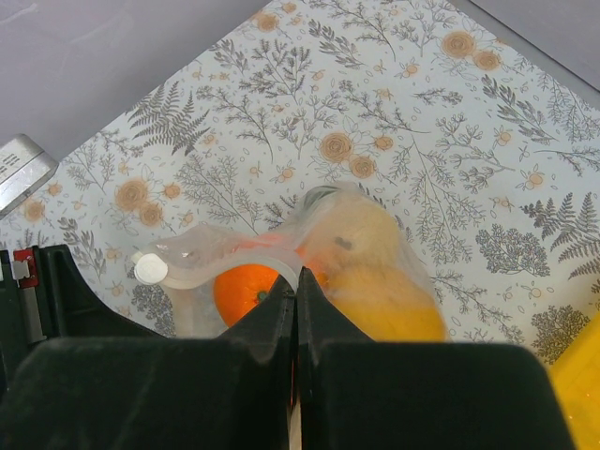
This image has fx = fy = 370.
sensor-to-spot at x=238, y=333 distance: 8.2 centimetres
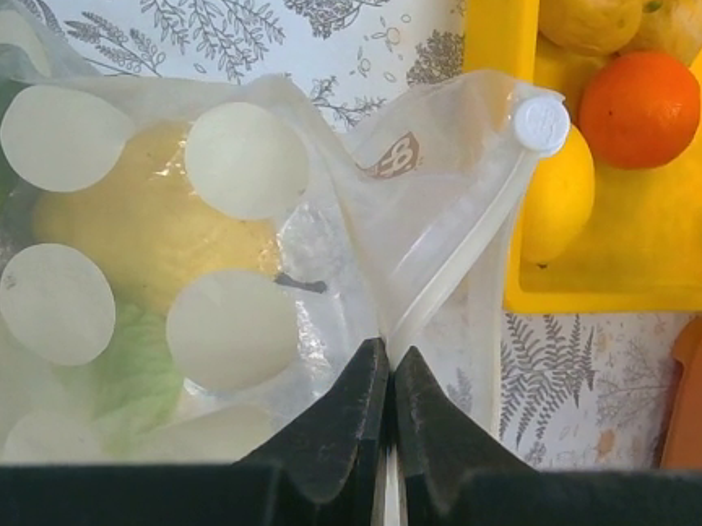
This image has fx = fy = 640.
sensor-to-spot at x=673, y=122 distance: 38.4 centimetres
